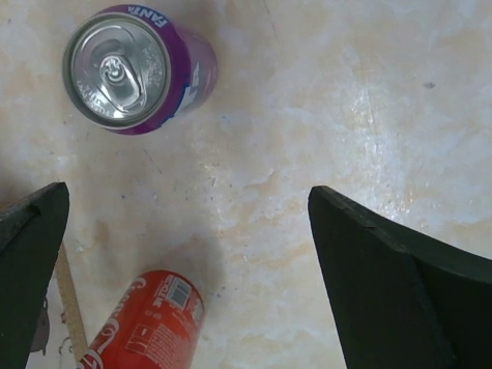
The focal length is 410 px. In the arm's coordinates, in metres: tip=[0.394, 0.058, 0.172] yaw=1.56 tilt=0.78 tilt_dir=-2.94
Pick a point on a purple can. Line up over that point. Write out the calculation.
Purple can: pixel (138, 68)
Going straight down, the gripper lands at: (233, 137)
Error right in the image ≈ -0.033 m
Error up in the image ≈ 0.045 m
Image right, in the arm's axes = (cos(yaw), sin(yaw)) = (cos(1.56), sin(1.56)) = (0.011, 1.000)
Image up, in the arm's axes = (-sin(yaw), cos(yaw)) = (-1.000, 0.011)
Move = error right × image right + error up × image up = -0.033 × (0.011, 1.000) + 0.045 × (-1.000, 0.011) = (-0.045, -0.033) m
New position = tip + move = (0.394, 0.058) + (-0.045, -0.033) = (0.349, 0.025) m
Length of the move = √((-0.045)² + (-0.033)²) = 0.056 m
Lined up already (within 0.02 m)? 0.056 ≥ 0.02, so no
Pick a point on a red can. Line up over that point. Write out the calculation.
Red can: pixel (147, 338)
Going straight down, the gripper lands at: (233, 137)
Error right in the image ≈ -0.042 m
Error up in the image ≈ -0.112 m
Image right, in the arm's axes = (cos(yaw), sin(yaw)) = (cos(1.56), sin(1.56)) = (0.011, 1.000)
Image up, in the arm's axes = (-sin(yaw), cos(yaw)) = (-1.000, 0.011)
Move = error right × image right + error up × image up = -0.042 × (0.011, 1.000) + (-0.112) × (-1.000, 0.011) = (0.112, -0.043) m
New position = tip + move = (0.394, 0.058) + (0.112, -0.043) = (0.506, 0.015) m
Length of the move = √(0.112² + (-0.043)²) = 0.120 m
Lined up already (within 0.02 m)? 0.120 ≥ 0.02, so no
